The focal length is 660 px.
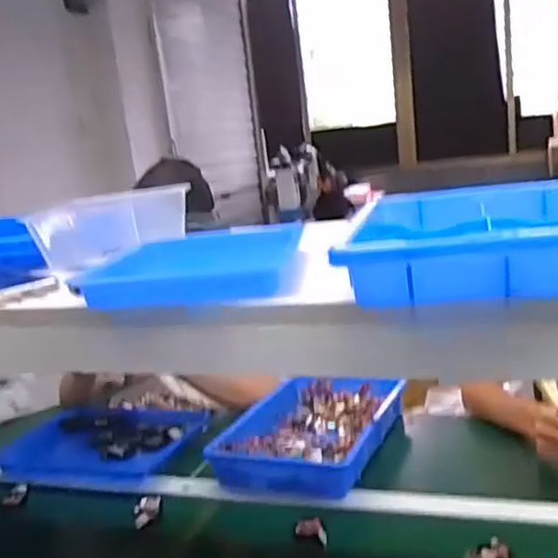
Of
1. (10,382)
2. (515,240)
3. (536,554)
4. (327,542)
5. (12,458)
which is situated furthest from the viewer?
(10,382)

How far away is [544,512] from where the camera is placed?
2.690ft

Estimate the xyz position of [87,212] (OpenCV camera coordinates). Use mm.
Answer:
(-209, -73, 744)

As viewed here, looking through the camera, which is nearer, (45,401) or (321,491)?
(321,491)

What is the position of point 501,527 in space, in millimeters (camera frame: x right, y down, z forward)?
(275, 306, 794)

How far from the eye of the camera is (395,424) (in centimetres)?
116.3

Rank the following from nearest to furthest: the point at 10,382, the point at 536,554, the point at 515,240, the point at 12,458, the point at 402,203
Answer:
the point at 515,240, the point at 402,203, the point at 536,554, the point at 12,458, the point at 10,382

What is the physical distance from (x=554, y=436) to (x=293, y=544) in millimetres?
389

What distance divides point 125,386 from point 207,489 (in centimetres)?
34.5

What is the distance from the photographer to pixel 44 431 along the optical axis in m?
1.282

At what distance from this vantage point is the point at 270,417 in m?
1.186

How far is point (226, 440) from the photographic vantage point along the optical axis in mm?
1086

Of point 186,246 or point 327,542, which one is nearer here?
point 186,246

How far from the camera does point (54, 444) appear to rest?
1291 mm

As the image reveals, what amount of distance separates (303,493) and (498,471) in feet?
1.418

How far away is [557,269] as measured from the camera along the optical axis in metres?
0.392

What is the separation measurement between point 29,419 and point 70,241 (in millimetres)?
909

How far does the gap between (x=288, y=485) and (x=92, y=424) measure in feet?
1.695

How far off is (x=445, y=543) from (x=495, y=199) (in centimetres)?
43.5

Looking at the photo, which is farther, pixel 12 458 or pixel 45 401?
pixel 45 401

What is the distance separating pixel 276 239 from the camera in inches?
30.48

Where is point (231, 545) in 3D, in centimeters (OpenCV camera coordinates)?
(-6.7, 38.6, 95.6)

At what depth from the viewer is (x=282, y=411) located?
1208 mm
